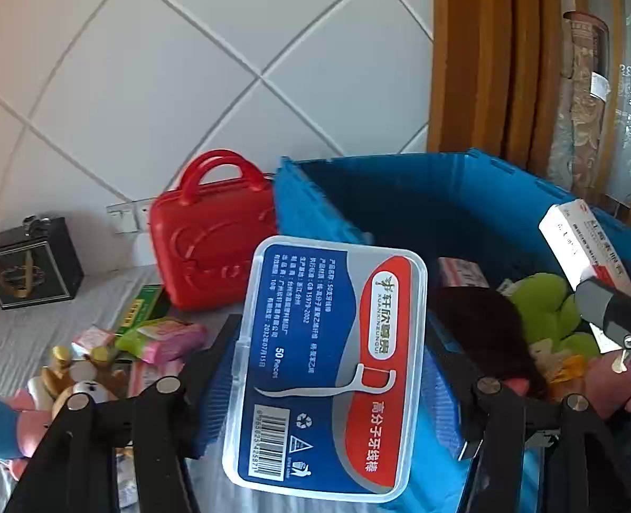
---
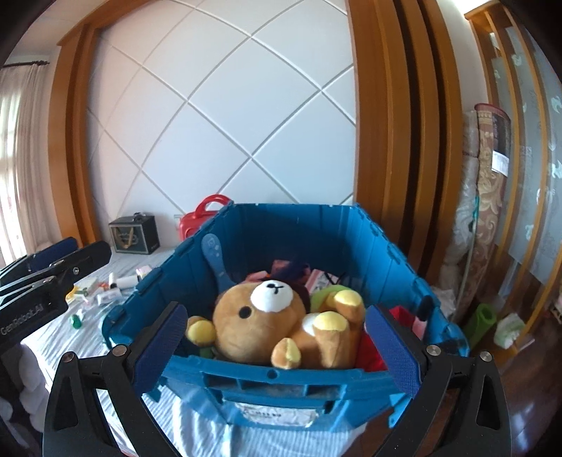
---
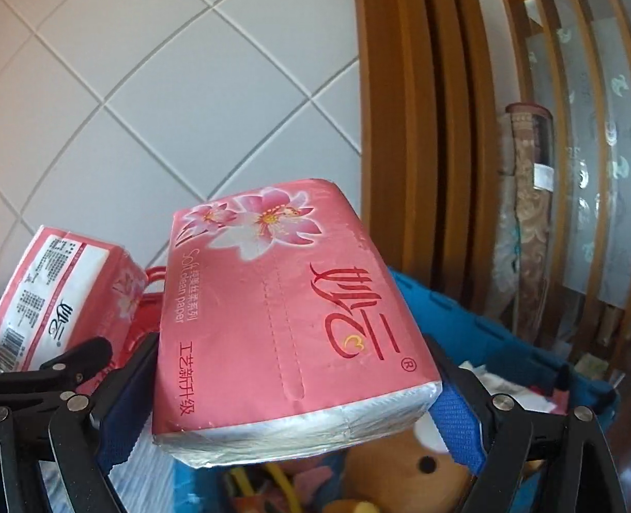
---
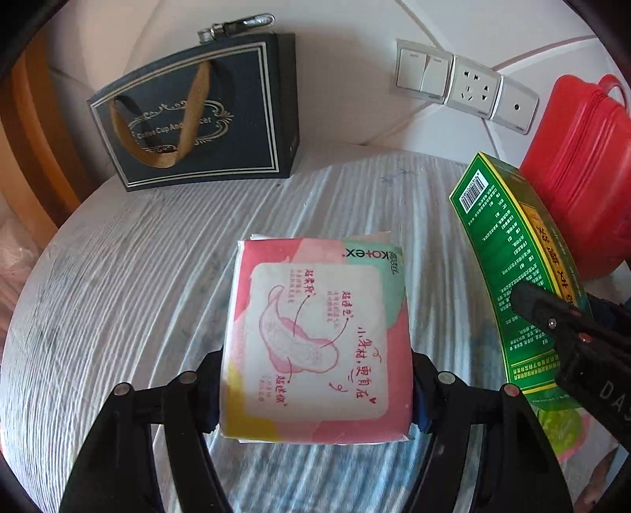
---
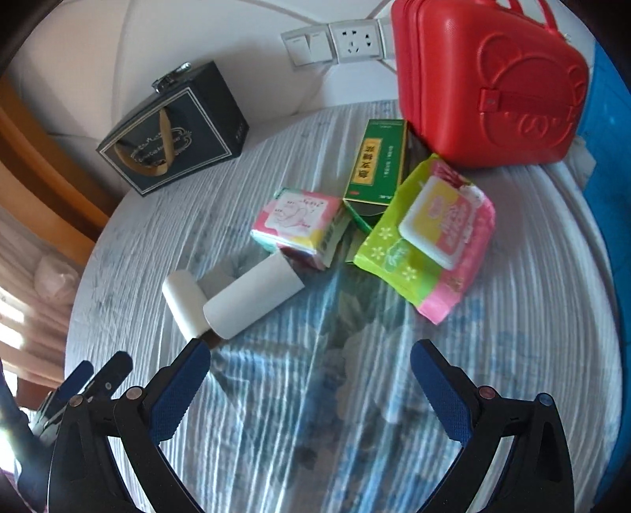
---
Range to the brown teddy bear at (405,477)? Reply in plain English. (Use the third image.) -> Close to 7.1in.
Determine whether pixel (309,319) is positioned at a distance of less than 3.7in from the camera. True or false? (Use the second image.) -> false
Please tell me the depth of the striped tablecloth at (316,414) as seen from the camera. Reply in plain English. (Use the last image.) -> Its depth is about 7.7in.
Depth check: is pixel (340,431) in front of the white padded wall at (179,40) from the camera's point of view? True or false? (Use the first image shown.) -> true
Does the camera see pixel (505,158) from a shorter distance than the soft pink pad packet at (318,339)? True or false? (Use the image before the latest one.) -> false
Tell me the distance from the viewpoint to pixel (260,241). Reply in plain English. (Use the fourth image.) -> Its depth is about 3.8in.
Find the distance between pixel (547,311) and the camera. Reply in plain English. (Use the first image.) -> About 14.2in.
